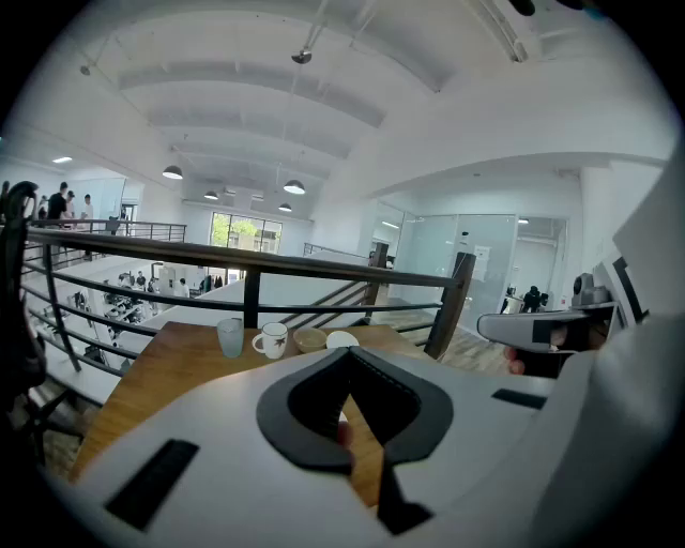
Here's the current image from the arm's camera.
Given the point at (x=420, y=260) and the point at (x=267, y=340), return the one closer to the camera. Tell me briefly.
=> Looks like the point at (x=267, y=340).
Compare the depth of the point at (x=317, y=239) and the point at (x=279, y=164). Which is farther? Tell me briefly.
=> The point at (x=317, y=239), I'd say.
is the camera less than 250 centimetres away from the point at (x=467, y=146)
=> yes
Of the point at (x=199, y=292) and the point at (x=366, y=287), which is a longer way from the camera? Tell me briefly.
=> It's the point at (x=199, y=292).
